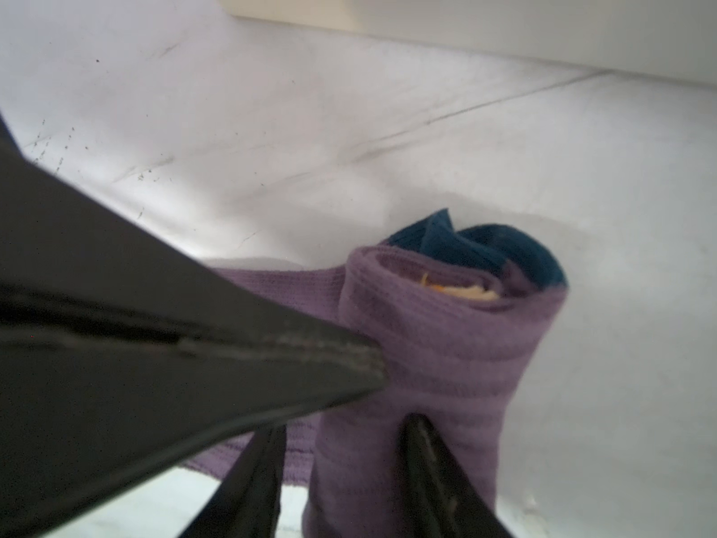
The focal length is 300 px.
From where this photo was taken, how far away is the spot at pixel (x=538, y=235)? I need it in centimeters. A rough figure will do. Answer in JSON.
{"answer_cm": 10}
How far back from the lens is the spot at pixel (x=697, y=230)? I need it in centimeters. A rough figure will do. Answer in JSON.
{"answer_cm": 9}
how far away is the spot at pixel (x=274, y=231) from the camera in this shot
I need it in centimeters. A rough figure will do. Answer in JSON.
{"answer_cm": 13}
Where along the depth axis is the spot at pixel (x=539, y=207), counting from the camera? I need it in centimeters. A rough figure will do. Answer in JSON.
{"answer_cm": 10}
